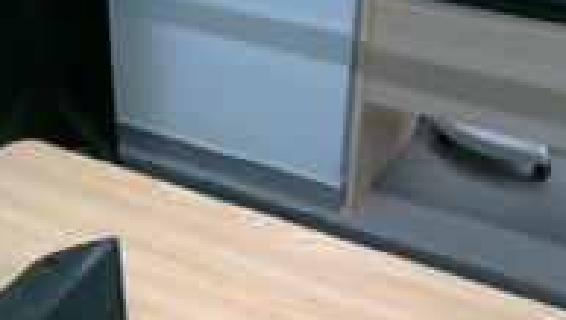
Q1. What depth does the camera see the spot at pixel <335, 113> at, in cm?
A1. 161.8 centimetres

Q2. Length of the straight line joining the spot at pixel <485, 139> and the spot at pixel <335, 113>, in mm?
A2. 545 millimetres

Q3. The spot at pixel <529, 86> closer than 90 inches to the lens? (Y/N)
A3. Y

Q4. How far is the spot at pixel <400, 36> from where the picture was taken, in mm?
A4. 1493 millimetres

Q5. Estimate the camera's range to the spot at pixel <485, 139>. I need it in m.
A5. 1.886 metres

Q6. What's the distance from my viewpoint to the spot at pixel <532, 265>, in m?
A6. 1.521 metres

